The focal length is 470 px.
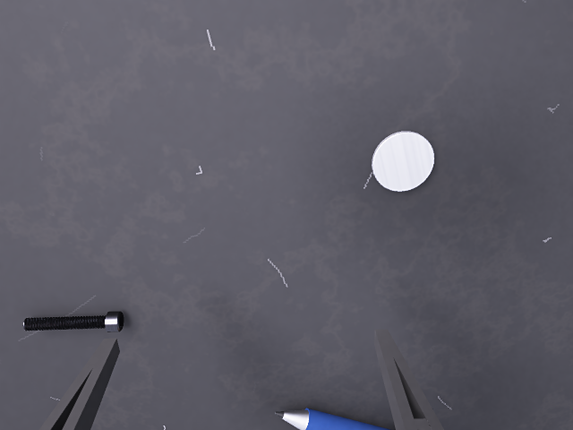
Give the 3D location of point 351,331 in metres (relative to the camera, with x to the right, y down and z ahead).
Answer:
(0.027, 0.048, 0.192)

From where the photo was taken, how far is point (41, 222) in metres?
0.163

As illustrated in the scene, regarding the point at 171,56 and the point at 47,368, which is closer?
the point at 171,56

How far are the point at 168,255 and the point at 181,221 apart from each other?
1.5cm

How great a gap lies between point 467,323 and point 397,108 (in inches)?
3.87

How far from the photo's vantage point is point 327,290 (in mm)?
183

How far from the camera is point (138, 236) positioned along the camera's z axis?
16.8cm

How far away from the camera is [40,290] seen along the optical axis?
0.576ft

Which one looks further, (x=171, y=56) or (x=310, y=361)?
(x=310, y=361)

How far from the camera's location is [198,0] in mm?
136

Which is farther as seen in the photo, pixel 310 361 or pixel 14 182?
pixel 310 361

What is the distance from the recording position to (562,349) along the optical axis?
0.667ft

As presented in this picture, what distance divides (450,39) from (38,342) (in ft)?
0.615

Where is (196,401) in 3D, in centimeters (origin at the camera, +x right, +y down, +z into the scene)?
(-3.9, 8.2, 20.4)

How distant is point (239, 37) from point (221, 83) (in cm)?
1.5

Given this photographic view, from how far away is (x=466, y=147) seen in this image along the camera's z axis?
16.0 centimetres

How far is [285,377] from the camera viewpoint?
20.1 centimetres
